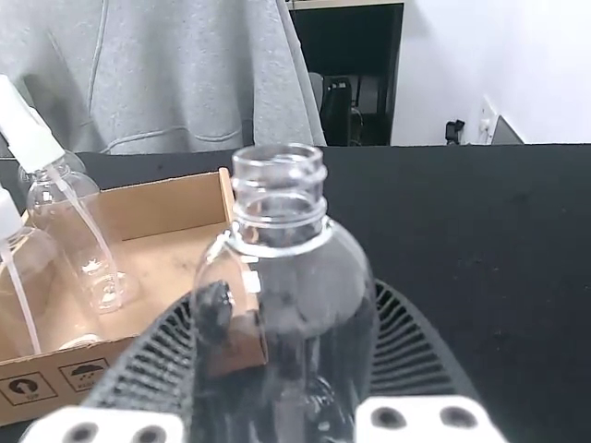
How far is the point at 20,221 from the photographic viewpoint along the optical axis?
0.202 m

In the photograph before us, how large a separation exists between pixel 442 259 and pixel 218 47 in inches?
14.30

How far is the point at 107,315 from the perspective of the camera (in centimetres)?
28.2

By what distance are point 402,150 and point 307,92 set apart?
0.165 m

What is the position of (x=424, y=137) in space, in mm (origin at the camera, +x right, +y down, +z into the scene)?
(340, -199, 1061)

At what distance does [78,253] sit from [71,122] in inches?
14.56

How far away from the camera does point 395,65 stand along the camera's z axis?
1.002 meters

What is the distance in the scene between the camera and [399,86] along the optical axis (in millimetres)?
1021

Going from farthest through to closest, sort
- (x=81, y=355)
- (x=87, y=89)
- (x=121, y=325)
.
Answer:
(x=87, y=89) → (x=121, y=325) → (x=81, y=355)

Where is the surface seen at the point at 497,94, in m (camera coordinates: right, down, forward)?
(0.410, -0.241, 0.831)

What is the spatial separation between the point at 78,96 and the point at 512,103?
72.2cm

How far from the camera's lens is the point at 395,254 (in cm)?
30.0

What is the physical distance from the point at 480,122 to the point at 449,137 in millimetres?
98

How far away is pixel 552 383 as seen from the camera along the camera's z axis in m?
0.216

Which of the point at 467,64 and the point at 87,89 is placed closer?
the point at 87,89

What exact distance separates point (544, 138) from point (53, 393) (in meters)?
0.728

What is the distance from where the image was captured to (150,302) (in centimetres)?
28.7

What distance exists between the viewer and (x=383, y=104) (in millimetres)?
1075

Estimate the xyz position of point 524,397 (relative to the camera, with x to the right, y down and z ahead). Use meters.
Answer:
(0.119, 0.091, 0.212)

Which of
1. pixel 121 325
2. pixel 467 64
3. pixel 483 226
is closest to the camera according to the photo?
pixel 121 325

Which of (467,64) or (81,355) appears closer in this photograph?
(81,355)

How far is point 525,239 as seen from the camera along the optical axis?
0.979ft

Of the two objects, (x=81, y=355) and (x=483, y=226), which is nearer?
(x=81, y=355)
